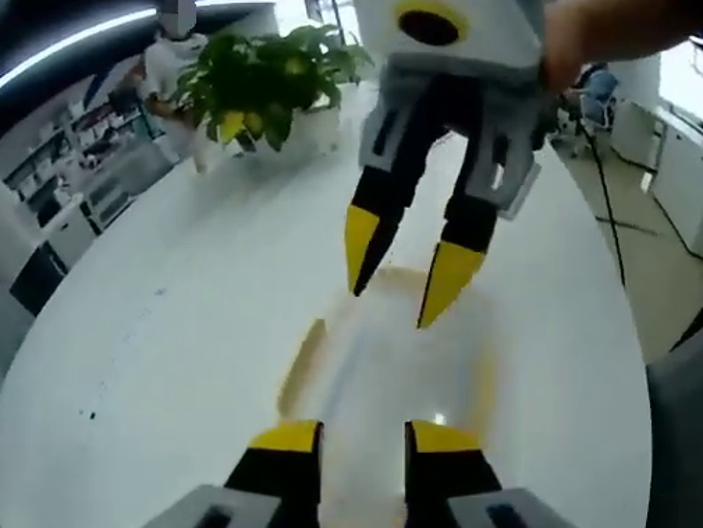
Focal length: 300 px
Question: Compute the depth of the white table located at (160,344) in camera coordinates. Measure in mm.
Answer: Approximately 295 millimetres

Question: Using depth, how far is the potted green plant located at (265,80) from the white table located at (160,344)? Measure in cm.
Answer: Approximately 44.2 centimetres

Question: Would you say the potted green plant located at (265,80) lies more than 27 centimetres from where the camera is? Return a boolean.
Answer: True

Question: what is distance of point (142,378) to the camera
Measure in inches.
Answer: Approximately 10.3 inches

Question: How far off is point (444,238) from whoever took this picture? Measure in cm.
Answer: Approximately 13.2 centimetres

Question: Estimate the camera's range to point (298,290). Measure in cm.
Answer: Approximately 31.7 centimetres

